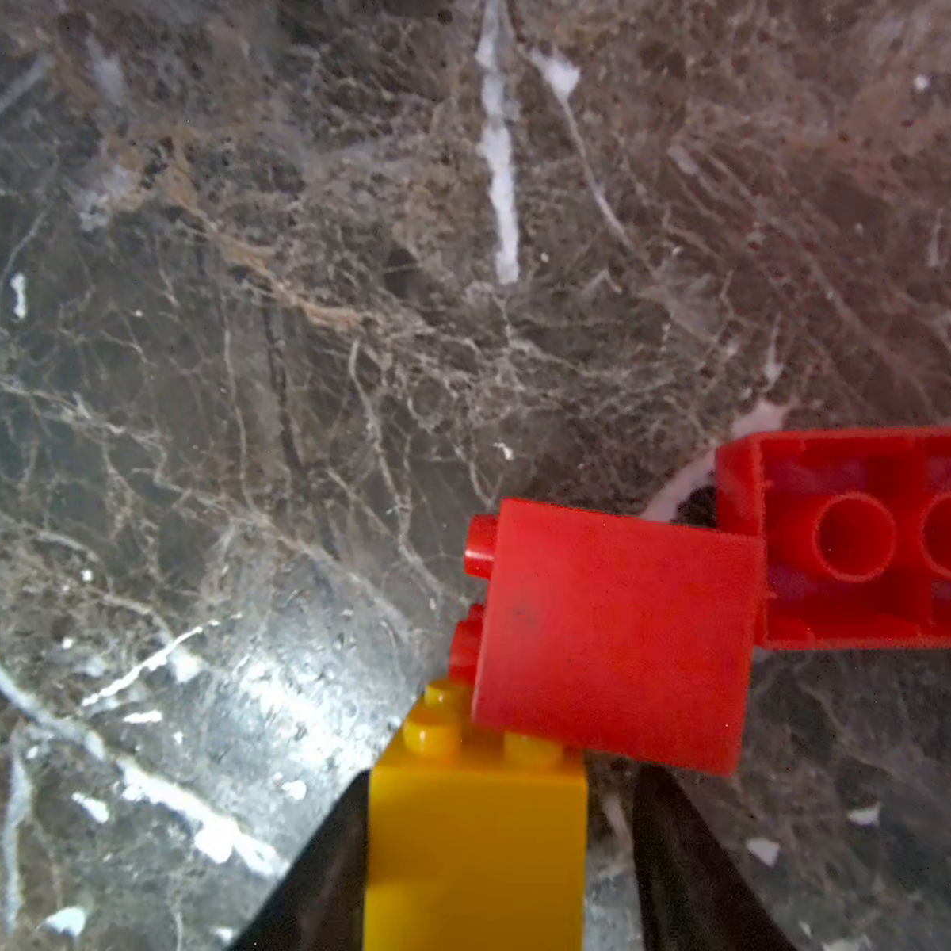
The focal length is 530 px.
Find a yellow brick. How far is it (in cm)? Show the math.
Pixel: (475, 849)
Edges: (368, 809), (586, 817)
Size in pixels = √((586 - 368)² + (817 - 809)²) = 218 px
Real size ≈ 3.1 cm
Distance = focal length × real size / size in pixels = 530 × 3.1 / 218 = 7.5 cm
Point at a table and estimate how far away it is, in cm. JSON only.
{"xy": [165, 371], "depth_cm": 11.4}
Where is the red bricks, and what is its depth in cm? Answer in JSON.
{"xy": [616, 635], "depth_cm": 7.6}
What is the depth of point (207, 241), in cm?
11.5
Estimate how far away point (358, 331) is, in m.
0.112
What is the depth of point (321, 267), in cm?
11.3
